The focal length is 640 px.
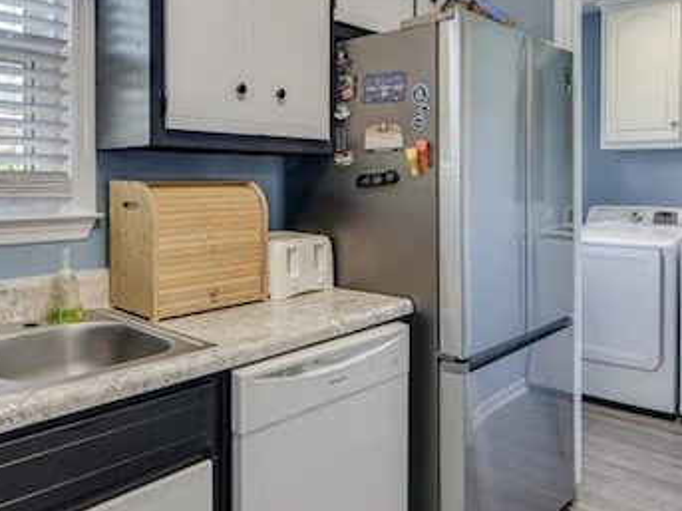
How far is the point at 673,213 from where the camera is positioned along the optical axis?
12.5 feet

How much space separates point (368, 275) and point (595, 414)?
2131mm

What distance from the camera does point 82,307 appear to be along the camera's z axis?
6.15 ft

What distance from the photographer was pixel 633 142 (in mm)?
3748

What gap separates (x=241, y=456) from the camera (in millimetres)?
1510

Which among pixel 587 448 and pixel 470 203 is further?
pixel 587 448

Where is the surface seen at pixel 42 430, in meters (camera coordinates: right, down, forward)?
(-0.53, 0.31, 1.20)

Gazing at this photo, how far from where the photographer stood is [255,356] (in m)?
1.54

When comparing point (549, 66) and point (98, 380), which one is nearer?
point (98, 380)

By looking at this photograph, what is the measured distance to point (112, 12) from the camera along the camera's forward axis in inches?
70.6

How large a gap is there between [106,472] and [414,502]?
3.61 ft

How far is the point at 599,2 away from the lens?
147 inches

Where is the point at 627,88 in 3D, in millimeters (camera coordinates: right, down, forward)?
(1746, -1021, 3731)

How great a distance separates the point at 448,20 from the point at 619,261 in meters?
2.20

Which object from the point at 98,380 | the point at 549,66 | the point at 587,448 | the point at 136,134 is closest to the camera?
the point at 98,380

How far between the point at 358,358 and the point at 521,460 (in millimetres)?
840

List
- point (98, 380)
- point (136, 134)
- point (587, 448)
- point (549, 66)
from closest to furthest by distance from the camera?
point (98, 380) → point (136, 134) → point (549, 66) → point (587, 448)

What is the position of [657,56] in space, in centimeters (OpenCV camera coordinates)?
(186, -117, 358)

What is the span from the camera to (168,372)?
53.8 inches

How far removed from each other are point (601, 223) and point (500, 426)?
2.42 m

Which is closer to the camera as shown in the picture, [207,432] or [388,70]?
[207,432]

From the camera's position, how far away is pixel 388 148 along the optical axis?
6.63 ft

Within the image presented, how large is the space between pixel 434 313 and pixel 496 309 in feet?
0.72
